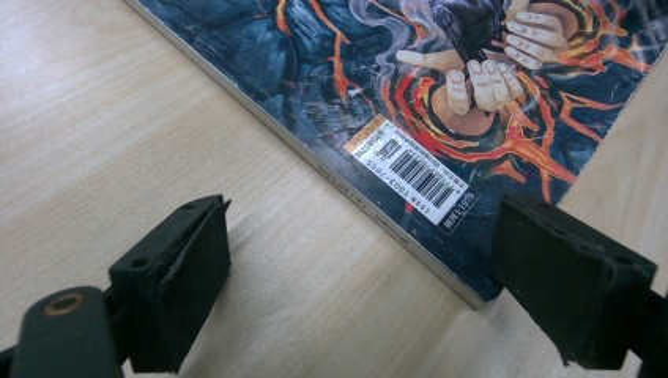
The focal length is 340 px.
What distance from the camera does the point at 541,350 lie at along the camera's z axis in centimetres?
10.1

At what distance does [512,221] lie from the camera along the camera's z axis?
0.08 metres

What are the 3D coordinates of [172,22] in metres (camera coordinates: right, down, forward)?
(-0.064, -0.066, 0.134)

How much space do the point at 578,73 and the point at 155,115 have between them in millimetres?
171

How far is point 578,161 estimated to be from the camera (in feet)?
0.41

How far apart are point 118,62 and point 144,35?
0.02 m

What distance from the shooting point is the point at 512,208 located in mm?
81

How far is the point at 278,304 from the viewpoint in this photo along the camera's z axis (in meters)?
0.10

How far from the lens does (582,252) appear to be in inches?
2.47

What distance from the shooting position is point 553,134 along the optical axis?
5.05 inches

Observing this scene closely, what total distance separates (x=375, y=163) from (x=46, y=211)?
10.4 centimetres

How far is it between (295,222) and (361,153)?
0.03m

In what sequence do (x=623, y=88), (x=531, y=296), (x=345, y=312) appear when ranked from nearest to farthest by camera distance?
(x=531, y=296)
(x=345, y=312)
(x=623, y=88)

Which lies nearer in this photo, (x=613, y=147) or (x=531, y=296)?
(x=531, y=296)

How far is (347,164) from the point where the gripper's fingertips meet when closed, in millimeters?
17

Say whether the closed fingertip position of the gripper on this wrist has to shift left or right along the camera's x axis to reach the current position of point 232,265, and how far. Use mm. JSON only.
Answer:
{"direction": "left", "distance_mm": 40}

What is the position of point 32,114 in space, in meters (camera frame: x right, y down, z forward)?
(-0.105, -0.026, 0.118)

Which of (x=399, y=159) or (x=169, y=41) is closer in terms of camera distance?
(x=399, y=159)

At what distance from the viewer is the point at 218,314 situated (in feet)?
0.32

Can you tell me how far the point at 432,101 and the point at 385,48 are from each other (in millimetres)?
31

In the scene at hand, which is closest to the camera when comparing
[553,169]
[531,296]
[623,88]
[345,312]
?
[531,296]

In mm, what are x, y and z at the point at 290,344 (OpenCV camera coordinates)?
(-12, 43, 95)

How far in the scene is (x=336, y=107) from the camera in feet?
0.40

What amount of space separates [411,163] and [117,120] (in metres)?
0.10

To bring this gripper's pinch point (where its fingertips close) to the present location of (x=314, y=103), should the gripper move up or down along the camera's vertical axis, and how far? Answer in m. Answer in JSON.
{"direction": "up", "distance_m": 0.039}

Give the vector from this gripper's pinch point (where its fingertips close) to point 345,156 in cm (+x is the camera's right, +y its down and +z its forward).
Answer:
(-0.6, -1.8, 0.1)
